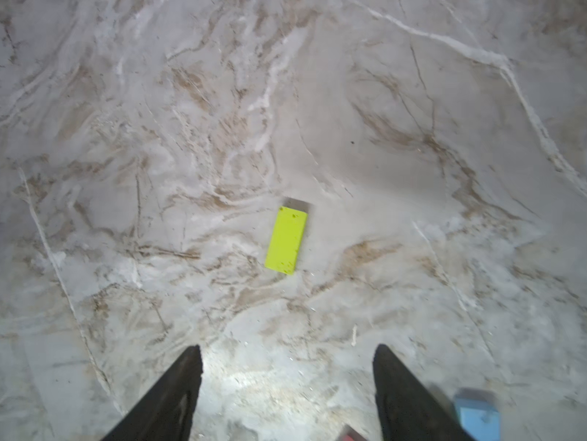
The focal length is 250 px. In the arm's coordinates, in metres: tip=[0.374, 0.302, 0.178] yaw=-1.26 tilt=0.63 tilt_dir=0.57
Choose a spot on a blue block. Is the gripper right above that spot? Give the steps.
Blue block: at (480, 417)
Spot straight below the gripper: (318, 297)
Error right in the picture ~ 0.134 m
Error up in the picture ~ -0.085 m
Picture right, in the arm's axes = (cos(yaw), sin(yaw)) = (cos(-1.26), sin(-1.26)) = (0.306, -0.952)
Picture up, in the arm's axes = (-sin(yaw), cos(yaw)) = (0.952, 0.306)
Move = error right * picture right + error up * picture up = 0.134 * (0.306, -0.952) + (-0.085) * (0.952, 0.306) = (-0.040, -0.154) m
Target = tip + move = (0.374, 0.302) + (-0.040, -0.154) = (0.334, 0.148) m
Distance to move = sqrt((-0.040)**2 + (-0.154)**2) = 0.159 m
Lined up (within 0.02 m)? 0.159 >= 0.02, so no
